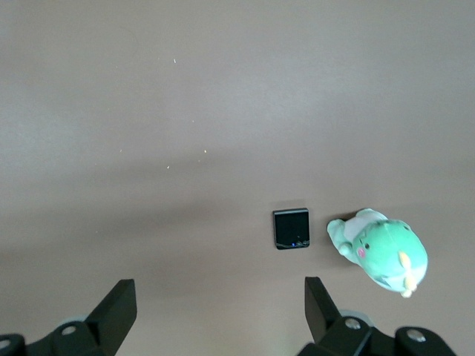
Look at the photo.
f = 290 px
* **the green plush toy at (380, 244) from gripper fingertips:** 35.6 centimeters
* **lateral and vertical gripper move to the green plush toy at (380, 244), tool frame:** right 22.9 centimeters, then down 7.1 centimeters
